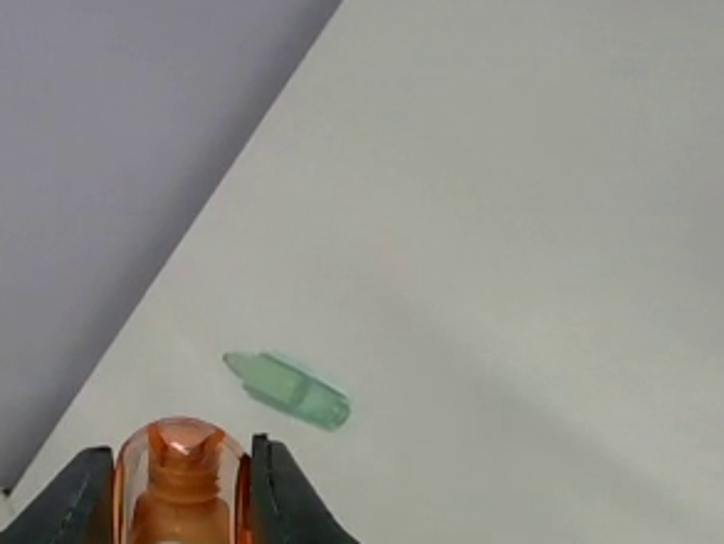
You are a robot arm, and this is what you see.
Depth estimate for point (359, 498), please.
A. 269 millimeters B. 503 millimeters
B.
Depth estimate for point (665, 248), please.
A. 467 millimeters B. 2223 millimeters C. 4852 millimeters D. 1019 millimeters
A.
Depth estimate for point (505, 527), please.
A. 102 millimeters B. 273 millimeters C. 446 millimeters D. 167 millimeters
C.
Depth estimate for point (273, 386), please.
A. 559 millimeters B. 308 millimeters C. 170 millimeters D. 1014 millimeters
A.
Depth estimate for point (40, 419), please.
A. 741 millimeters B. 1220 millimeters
A.
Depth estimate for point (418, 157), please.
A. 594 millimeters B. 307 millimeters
A.
